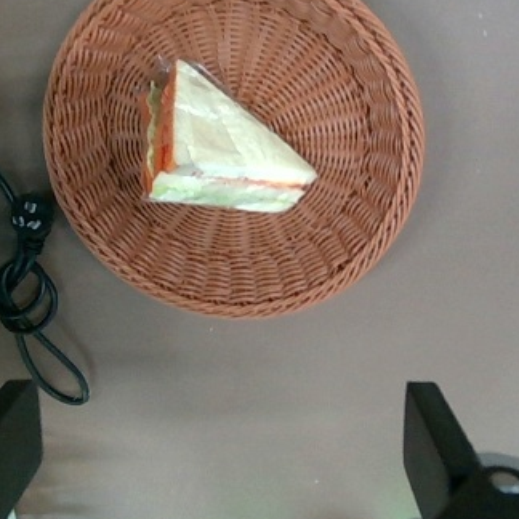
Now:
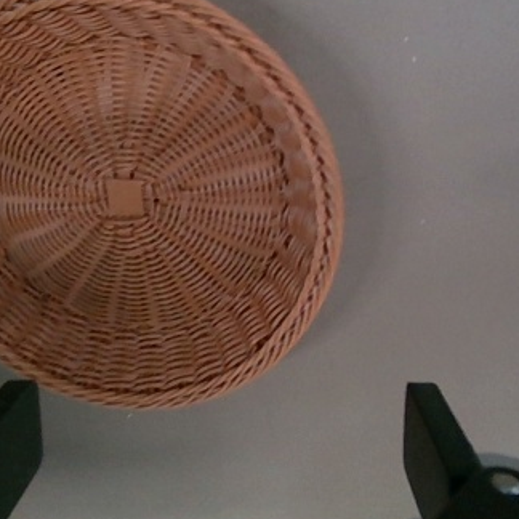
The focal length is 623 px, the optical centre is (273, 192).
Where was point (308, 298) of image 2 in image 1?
[387, 229]
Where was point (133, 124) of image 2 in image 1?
[246, 75]
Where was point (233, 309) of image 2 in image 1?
[313, 239]
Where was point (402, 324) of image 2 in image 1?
[453, 257]
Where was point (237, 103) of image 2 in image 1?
[335, 62]
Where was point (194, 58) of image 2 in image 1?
[302, 22]
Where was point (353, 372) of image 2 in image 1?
[407, 297]
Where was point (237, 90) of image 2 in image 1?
[336, 51]
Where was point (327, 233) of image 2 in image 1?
[409, 174]
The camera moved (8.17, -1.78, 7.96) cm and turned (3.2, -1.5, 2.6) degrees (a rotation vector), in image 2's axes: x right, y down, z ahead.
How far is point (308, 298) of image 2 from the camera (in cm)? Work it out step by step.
Match in image 1: (387, 229)
Lens distortion: small
Corrected for the turn = (387, 229) rotated by (-3.2, 1.5, -2.6) degrees = (407, 259)
Parallax in x = 407 − 308 = 99 px
Pixels from centre = 407 − 273 = 134 px
Depth = (focal length × move right − pixels from centre × move ahead) / parallax = (623 × 8.17 − 134 × 7.96) / 99 = (5089.91 − 1066.64) / 99 = 4023.27 / 99 = 40.6 cm
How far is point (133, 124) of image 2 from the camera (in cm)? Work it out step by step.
Match in image 1: (246, 75)
Lens distortion: small
Corrected for the turn = (246, 75) rotated by (-3.2, 1.5, -2.6) degrees = (258, 112)
Parallax in x = 258 − 133 = 125 px
Pixels from centre = 258 − 273 = -15 px
Depth = (focal length × move right − pixels from centre × move ahead) / parallax = (623 × 8.17 − (-15) × 7.96) / 125 = (5089.91 − (-119.4)) / 125 = 5209.31 / 125 = 41.7 cm
